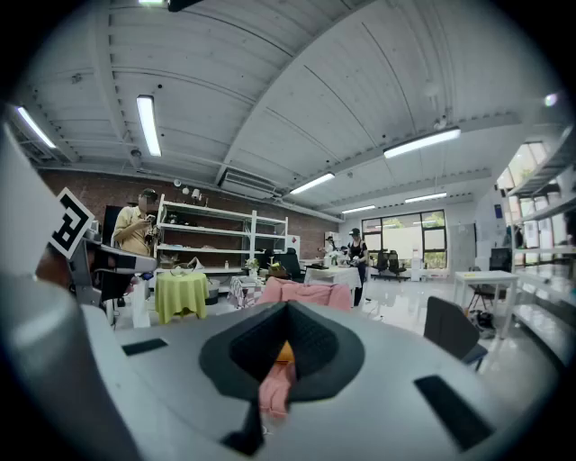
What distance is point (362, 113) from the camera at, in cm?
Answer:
132.6 centimetres
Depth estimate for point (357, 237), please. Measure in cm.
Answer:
248.2 centimetres
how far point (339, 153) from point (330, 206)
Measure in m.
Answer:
2.599 metres
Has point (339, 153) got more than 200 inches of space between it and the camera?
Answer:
no
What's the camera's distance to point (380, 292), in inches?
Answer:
122.1 inches
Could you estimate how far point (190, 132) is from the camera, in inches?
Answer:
63.0 inches
